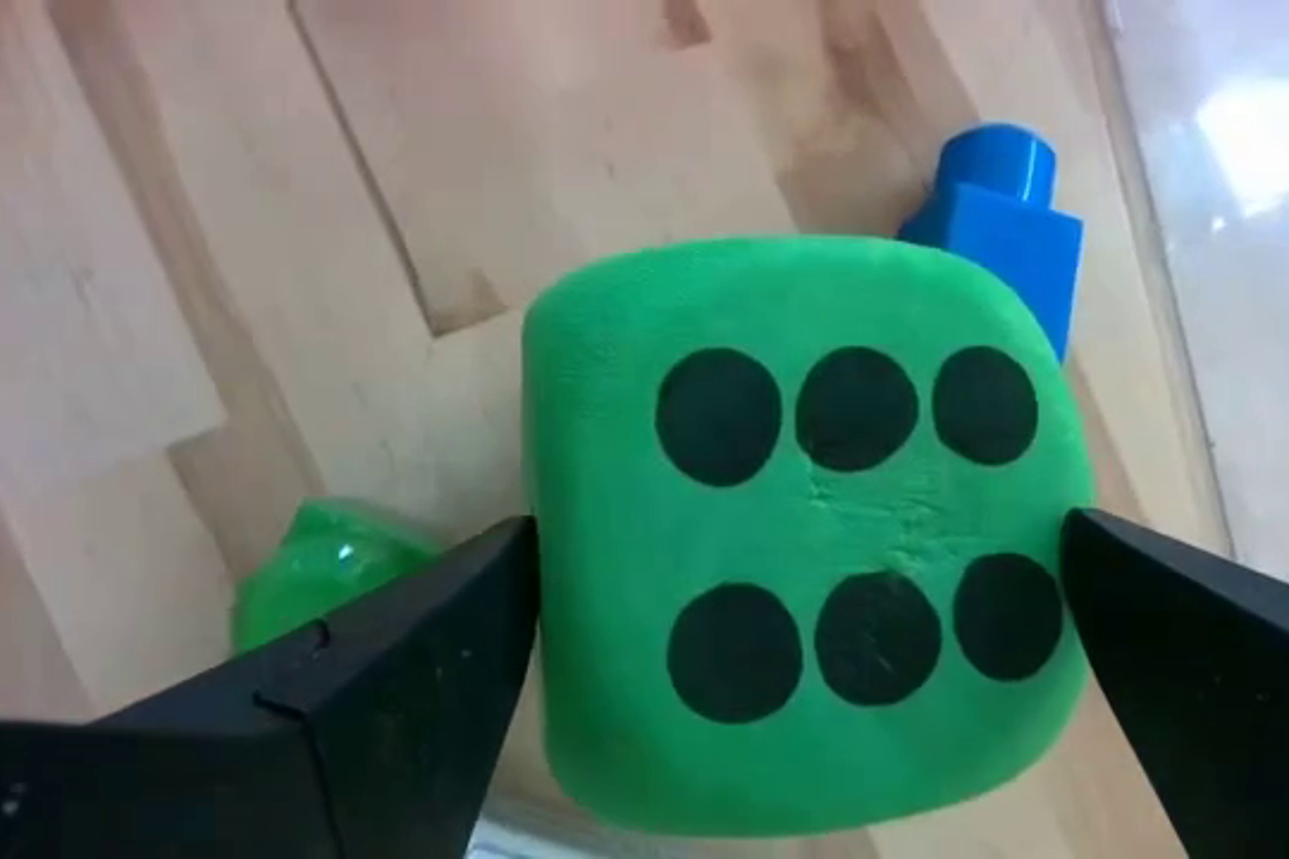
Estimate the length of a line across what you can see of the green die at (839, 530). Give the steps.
Actual span ≈ 6.8 cm
Endpoints: (542, 552), (1064, 514)
Apparent span = √((1064 - 542)² + (552 - 514)²) = 523 px
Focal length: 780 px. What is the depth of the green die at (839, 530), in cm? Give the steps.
Depth = focal length × actual span / apparent span = 780 × 6.8 / 523 = 10.1 cm
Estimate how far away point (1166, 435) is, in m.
0.204
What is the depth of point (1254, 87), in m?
0.218
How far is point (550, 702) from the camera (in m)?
0.096
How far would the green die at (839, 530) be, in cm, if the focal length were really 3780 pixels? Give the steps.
Depth = focal length × actual span / apparent span = 3780 × 6.8 / 523 = 49.1 cm
